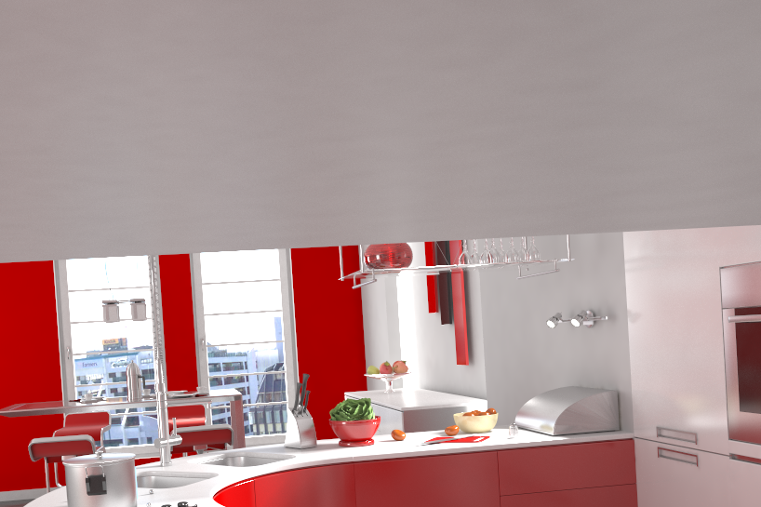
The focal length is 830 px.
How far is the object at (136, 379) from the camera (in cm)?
609.7
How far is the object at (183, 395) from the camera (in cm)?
590.4
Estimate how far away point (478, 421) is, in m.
3.786
